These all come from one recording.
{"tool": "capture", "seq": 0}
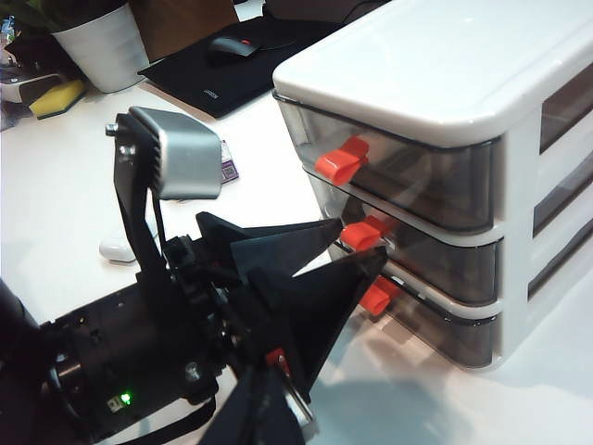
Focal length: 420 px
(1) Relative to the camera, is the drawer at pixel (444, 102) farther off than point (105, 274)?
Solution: Nope
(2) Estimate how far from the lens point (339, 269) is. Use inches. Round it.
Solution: 8 in
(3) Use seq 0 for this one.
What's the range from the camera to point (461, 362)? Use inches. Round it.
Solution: 9 in
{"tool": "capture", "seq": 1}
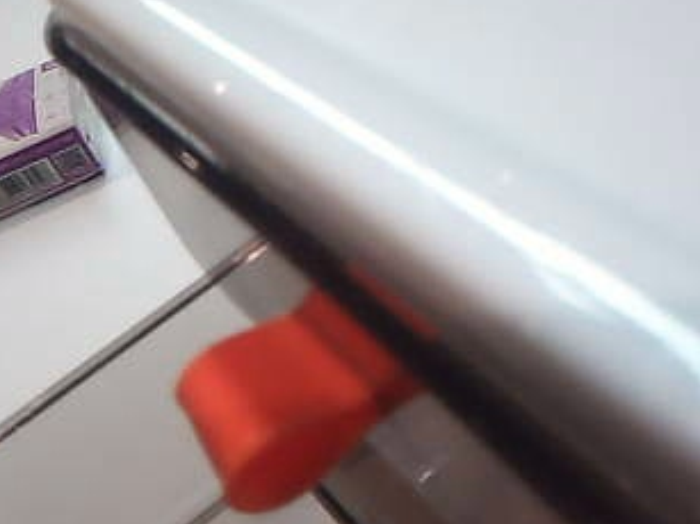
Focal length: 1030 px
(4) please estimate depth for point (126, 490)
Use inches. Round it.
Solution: 11 in
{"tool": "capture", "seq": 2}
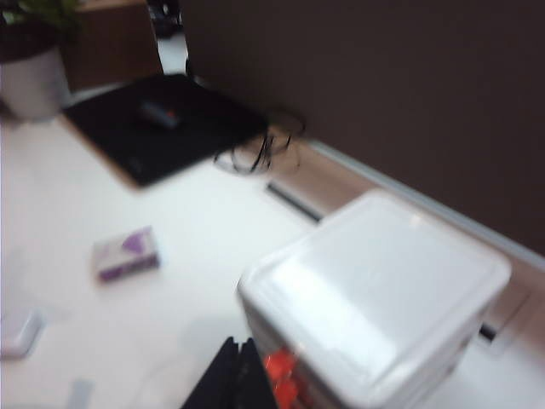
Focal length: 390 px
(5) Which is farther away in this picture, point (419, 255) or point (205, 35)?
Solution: Point (205, 35)
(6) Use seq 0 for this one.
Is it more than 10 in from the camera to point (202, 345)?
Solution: Nope
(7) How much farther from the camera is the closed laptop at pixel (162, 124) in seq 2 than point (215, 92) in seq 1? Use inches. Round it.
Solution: 25 in
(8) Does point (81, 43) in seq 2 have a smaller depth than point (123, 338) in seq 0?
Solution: Nope
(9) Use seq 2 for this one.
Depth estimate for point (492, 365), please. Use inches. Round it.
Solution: 15 in
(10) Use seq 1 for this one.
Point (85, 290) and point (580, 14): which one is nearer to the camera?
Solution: Point (580, 14)
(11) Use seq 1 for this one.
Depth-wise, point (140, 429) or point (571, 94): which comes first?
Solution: Point (571, 94)
